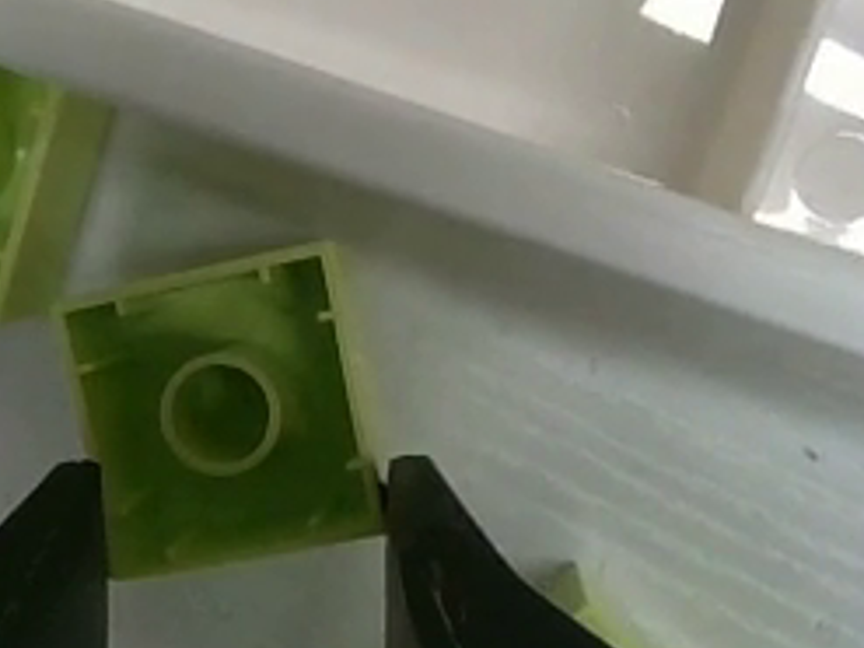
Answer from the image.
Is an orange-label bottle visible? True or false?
false
